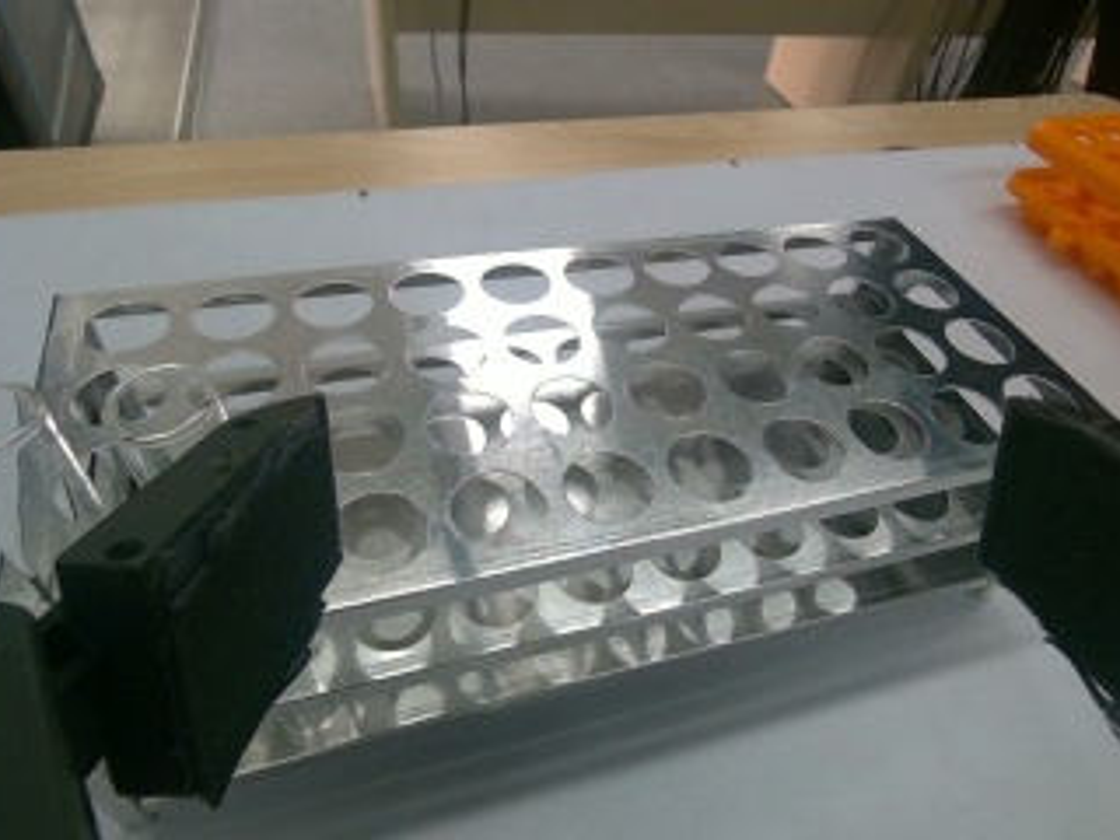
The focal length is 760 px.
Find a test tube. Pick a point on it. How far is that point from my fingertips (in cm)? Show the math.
Where the fingertips would meet: at (645, 470), depth ≈ 11.4 cm
Test tube: at (162, 411), depth ≈ 15.8 cm
Forward = object depth - fingertip depth = 15.8 - 11.4 = 4.4 cm
Right of the fingertips ≈ -9.7 cm
Down from the fingertips ≈ -0.9 cm
Total distance = √(forward² + right² + down²) = √(4.4² + (-9.7)² + (-0.9)²) = 10.7 cm
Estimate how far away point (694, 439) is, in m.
0.170
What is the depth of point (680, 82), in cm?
212.6
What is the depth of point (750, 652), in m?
0.215
